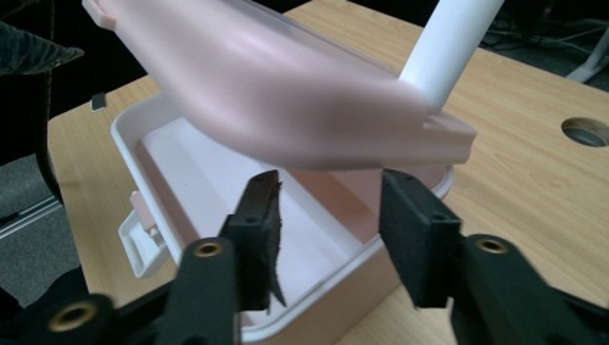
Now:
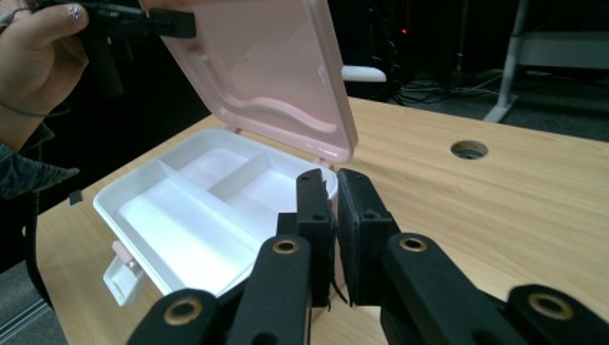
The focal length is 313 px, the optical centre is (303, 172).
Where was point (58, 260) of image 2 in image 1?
[77, 173]
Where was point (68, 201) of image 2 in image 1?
[90, 105]
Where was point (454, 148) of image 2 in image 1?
[564, 126]
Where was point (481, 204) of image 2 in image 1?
[598, 212]
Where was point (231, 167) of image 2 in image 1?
hidden
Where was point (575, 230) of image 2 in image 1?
out of view
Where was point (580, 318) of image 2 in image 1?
on the gripper
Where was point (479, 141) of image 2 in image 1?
[602, 122]
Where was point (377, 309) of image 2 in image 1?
[442, 321]
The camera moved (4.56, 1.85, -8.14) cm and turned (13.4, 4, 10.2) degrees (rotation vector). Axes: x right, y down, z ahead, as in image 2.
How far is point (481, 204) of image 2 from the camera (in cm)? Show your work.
Same point in image 1: (598, 212)
Lens distortion: small
Corrected for the turn = (598, 212) rotated by (-13.4, -4, -10.2) degrees = (578, 233)
Parallax in x = 578 - 481 = 97 px
Pixels from centre = 578 - 303 = 275 px
Depth = (focal length * move right - pixels from centre * move ahead) / parallax = (313 * 4.56 - 275 * (-8.14)) / 97 = (1427.28 - (-2238.5)) / 97 = 3665.78 / 97 = 37.8 cm
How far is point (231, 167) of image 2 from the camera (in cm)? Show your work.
Same point in image 1: hidden, so can't triangulate
Estimated depth ~ 35.3 cm
